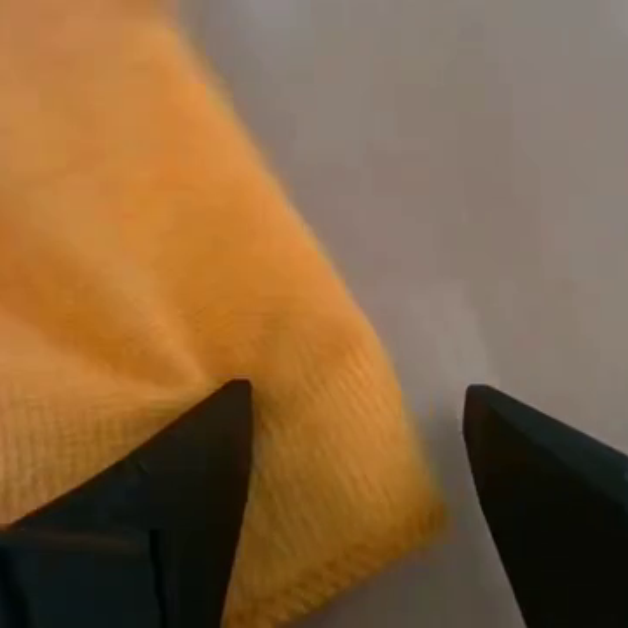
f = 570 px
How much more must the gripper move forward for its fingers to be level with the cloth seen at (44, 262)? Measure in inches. 0.7
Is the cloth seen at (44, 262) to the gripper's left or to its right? left
